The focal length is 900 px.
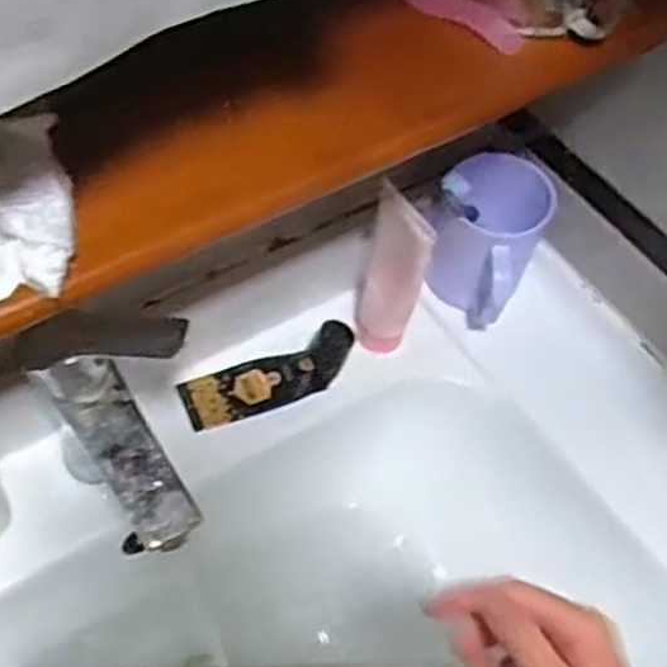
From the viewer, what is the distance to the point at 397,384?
0.777 m

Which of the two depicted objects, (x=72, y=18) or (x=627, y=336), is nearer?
(x=72, y=18)

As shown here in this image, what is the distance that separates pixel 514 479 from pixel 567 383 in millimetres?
89

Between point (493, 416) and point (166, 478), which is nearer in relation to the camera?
point (166, 478)

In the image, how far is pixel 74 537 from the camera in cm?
67.6

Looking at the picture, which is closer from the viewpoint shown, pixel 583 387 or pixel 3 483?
pixel 3 483

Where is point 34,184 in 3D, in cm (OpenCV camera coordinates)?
(-13.4, -6.7, 40.0)

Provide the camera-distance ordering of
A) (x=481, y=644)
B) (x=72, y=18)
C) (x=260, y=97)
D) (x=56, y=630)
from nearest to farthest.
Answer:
(x=72, y=18) < (x=481, y=644) < (x=260, y=97) < (x=56, y=630)

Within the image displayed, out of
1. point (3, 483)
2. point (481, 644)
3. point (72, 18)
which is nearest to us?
point (72, 18)

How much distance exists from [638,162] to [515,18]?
182mm

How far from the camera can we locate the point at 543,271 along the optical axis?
2.540ft

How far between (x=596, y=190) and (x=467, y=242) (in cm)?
10.6

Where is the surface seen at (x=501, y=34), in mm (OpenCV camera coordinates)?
(97, -174, 540)

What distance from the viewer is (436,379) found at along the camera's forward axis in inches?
30.06

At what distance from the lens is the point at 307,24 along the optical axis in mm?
516

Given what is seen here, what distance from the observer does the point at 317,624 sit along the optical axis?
754 mm

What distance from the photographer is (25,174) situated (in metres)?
0.402

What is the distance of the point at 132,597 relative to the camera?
2.450 ft

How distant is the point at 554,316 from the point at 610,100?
0.176m

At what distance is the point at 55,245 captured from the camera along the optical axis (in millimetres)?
387

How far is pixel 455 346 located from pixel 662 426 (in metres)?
0.170

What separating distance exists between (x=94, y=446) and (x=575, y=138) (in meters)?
0.430

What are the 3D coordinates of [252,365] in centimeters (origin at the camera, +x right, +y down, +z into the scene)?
(-6.5, 2.6, 71.8)
